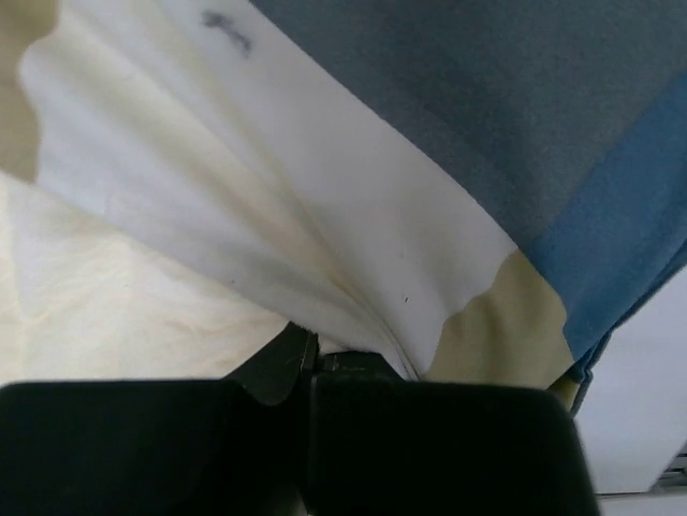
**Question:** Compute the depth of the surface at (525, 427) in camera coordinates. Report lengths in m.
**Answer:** 0.032 metres.

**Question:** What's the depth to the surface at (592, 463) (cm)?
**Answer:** 50.2 centimetres.

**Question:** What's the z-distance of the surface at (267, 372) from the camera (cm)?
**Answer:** 8.3 centimetres.

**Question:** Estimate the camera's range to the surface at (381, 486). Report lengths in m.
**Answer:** 0.030 metres.

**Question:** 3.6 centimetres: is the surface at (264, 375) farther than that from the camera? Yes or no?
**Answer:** Yes.

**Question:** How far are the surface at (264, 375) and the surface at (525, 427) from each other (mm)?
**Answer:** 58 millimetres.

